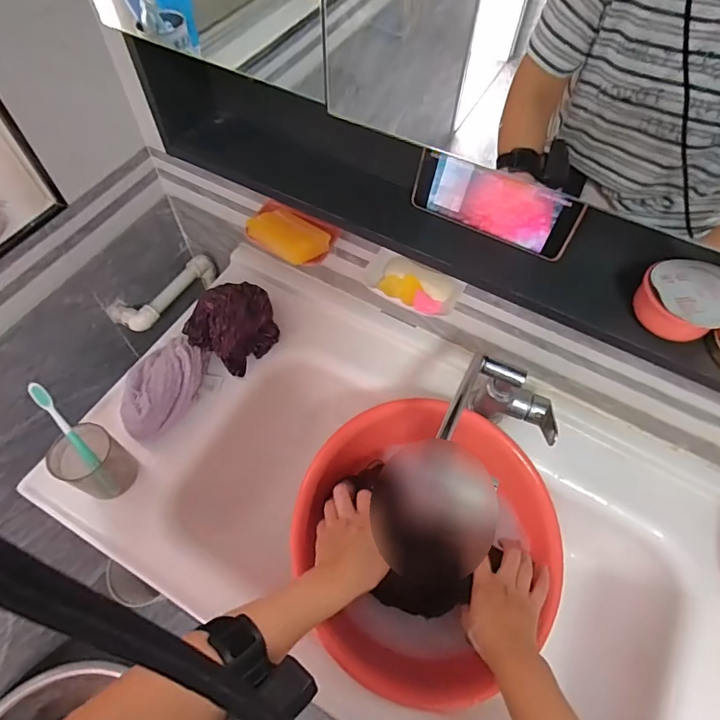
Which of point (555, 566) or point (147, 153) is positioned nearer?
point (555, 566)

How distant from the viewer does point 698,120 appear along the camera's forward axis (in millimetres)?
622

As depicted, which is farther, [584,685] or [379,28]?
[379,28]

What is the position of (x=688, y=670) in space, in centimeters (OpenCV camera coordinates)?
(40.2, 38.0, 57.0)

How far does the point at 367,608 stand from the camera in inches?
23.94

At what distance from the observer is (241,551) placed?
27.97 inches

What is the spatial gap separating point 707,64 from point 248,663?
2.759ft

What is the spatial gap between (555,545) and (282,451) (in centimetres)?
43.8

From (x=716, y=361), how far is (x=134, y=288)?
96.2 cm

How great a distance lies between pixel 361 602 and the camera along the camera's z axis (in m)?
0.611

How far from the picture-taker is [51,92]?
0.647 m

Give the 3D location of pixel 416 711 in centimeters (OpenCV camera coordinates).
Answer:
(6.3, 39.2, 51.9)

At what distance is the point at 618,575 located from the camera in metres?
0.671

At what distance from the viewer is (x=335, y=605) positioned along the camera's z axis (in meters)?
0.457

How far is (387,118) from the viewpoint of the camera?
187.1cm

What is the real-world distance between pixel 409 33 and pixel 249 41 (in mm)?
864

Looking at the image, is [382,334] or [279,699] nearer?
[279,699]

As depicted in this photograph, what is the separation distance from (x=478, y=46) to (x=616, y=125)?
2.149 metres

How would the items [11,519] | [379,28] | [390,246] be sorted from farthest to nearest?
1. [379,28]
2. [11,519]
3. [390,246]

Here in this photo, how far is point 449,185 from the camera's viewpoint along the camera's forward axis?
19.24 inches

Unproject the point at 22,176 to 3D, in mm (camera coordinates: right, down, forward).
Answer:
(-505, -275, 696)

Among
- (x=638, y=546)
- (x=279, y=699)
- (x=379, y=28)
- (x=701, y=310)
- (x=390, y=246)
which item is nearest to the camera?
(x=279, y=699)

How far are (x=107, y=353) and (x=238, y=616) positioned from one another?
74.2 cm
